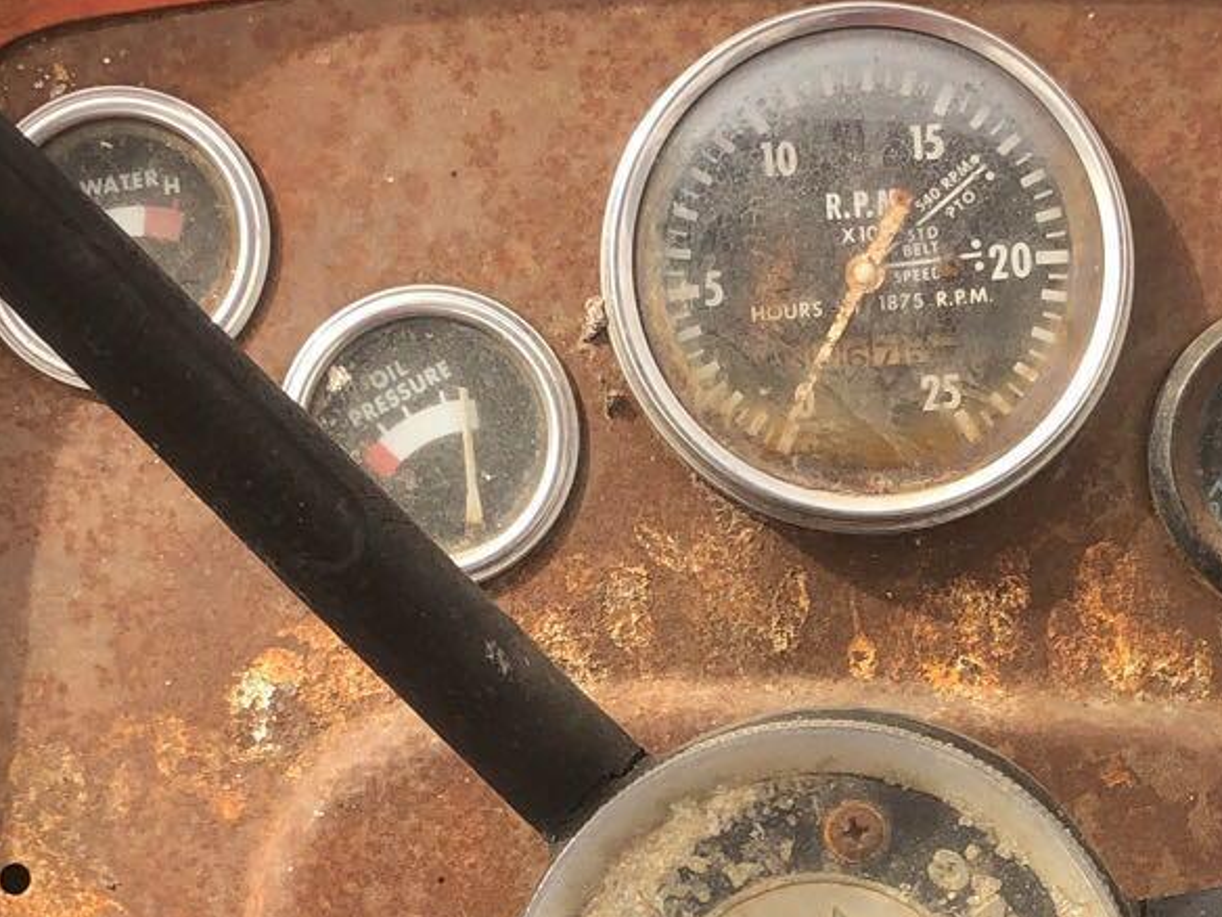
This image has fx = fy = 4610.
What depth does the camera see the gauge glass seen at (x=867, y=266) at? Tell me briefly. Close to 0.81 m.
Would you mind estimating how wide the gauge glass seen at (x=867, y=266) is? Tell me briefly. Approximately 0.09 m.
